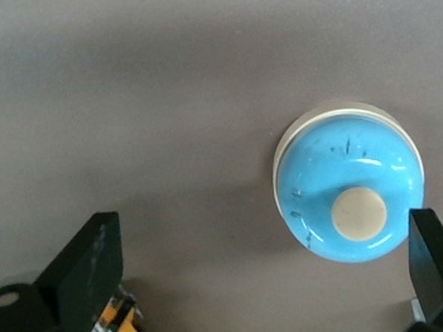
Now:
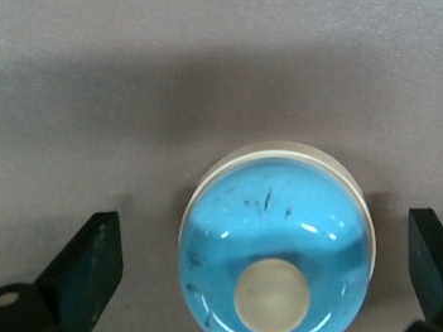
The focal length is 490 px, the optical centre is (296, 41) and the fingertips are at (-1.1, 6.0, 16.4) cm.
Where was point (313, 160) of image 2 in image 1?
[372, 114]
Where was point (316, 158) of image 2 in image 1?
[373, 112]
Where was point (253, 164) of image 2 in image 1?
[328, 120]
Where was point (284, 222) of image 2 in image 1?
[362, 160]
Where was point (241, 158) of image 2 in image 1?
[318, 117]
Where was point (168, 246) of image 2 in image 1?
[264, 187]
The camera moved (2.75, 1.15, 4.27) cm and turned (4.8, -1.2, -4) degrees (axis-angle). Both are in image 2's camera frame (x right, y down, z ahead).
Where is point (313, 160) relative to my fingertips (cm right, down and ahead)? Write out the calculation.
Match in image 1: (372, 114)
Lens distortion: small
With the camera's turn undone = (372, 114) rotated by (-4.8, 1.2, 4) degrees = (377, 163)
Shift in x = 377 - 313 = 64 px
Pixels from centre = 377 - 296 = 81 px
Depth = (focal length × move right - pixels from centre × move ahead) / shift = (490 × 2.75 - 81 × 4.27) / 64 = (1347.5 - 345.87) / 64 = 1001.63 / 64 = 15.7 cm
Right of the camera = (x - centre x) × depth / focal length = (313 - 296) × 15.7 / 490 = 0.5 cm
Down from the camera = (y - centre y) × depth / focal length = (160 - 41) × 15.7 / 490 = 3.8 cm
From the fingertips = (right, down, depth) - fingertips = (0.5, 3.8, 15.7) - (-1.1, 6.0, 16.4) = (1.6, -2.2, -0.7) cm
Between the fingers? no
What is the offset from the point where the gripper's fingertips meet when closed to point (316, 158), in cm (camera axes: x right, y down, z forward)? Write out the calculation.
Match in image 1: (373, 112)
Lens distortion: small
With the camera's turn undone = (373, 112) rotated by (-4.8, 1.2, 4) degrees = (378, 161)
Shift in x = 378 - 316 = 62 px
Pixels from centre = 378 - 296 = 82 px
Depth = (focal length × move right - pixels from centre × move ahead) / shift = (490 × 2.75 - 82 × 4.27) / 62 = (1347.5 - 350.14) / 62 = 997.36 / 62 = 16.1 cm
Right of the camera = (x - centre x) × depth / focal length = (316 - 296) × 16.1 / 490 = 0.7 cm
Down from the camera = (y - centre y) × depth / focal length = (158 - 41) × 16.1 / 490 = 3.8 cm
From the fingertips = (right, down, depth) - fingertips = (0.7, 3.8, 16.1) - (-1.1, 6.0, 16.4) = (1.8, -2.2, -0.3) cm
Between the fingers? no
